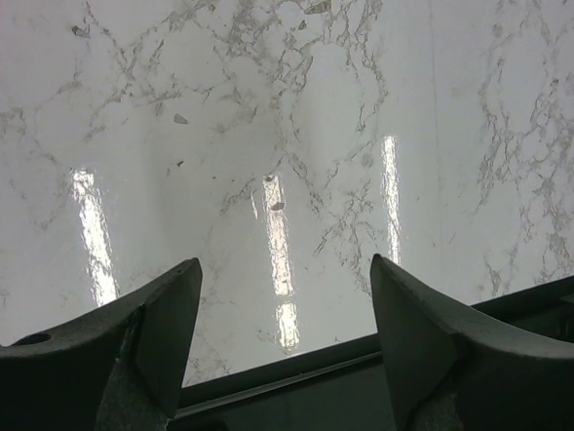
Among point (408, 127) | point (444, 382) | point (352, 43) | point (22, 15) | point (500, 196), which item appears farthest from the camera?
point (500, 196)

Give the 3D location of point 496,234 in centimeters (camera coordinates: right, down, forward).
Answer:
(22.7, 2.1, 41.0)

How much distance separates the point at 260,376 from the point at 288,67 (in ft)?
0.879

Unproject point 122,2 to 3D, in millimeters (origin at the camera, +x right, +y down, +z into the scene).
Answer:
(-116, -150, 269)

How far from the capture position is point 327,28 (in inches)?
12.63

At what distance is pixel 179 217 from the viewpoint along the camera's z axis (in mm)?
299

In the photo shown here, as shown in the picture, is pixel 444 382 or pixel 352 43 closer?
pixel 444 382

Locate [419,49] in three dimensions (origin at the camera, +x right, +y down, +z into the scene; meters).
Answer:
(0.122, -0.154, 0.352)

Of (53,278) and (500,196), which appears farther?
(500,196)

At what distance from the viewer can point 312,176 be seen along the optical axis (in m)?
0.332

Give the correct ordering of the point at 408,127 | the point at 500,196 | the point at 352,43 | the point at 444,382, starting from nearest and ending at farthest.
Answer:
the point at 444,382 → the point at 352,43 → the point at 408,127 → the point at 500,196

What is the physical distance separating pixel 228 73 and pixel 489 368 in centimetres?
28.4

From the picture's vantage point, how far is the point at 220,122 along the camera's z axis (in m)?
0.301

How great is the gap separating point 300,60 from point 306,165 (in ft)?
0.282

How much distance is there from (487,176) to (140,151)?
1.108 feet

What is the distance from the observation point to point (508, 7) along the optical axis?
379 millimetres

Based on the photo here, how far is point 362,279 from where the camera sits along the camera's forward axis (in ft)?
1.183

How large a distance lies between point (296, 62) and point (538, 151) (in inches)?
11.50

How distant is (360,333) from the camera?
368 mm

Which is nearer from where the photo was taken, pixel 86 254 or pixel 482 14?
pixel 86 254

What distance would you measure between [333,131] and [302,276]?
0.428ft

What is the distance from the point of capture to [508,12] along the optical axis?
380mm

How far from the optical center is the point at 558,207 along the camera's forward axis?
437 mm
